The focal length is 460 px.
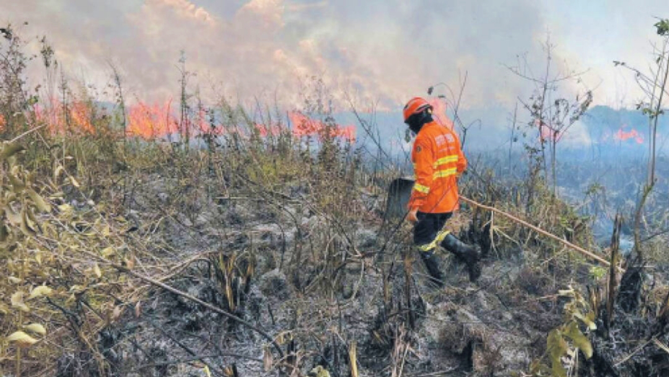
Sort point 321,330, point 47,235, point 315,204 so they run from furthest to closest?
point 315,204
point 321,330
point 47,235

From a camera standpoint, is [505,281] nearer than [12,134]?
Yes

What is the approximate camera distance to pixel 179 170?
558 cm

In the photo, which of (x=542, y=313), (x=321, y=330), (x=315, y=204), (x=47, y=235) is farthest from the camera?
(x=315, y=204)

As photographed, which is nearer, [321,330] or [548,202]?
[321,330]

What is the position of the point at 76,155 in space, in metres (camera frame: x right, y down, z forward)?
(-2.96, -0.38, 5.25)

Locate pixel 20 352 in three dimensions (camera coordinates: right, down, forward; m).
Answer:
(-1.60, 0.84, 2.34)

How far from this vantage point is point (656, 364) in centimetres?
240

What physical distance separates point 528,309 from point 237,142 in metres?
4.04

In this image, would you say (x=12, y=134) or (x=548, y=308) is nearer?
(x=548, y=308)

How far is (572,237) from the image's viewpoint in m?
4.66

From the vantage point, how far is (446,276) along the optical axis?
13.7 feet

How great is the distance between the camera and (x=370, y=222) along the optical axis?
497 cm

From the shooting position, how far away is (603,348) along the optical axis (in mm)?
2439

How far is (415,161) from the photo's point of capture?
13.2 feet

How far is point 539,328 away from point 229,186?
3647 millimetres

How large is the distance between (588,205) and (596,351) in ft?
11.9

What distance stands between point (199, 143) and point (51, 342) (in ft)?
13.8

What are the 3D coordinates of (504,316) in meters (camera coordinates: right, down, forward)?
(1.27, 0.95, 3.41)

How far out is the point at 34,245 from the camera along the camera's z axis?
1.78m

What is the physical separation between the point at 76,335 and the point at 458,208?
13.3ft

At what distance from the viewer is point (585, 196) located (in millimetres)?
5246

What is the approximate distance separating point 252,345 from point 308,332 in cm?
37
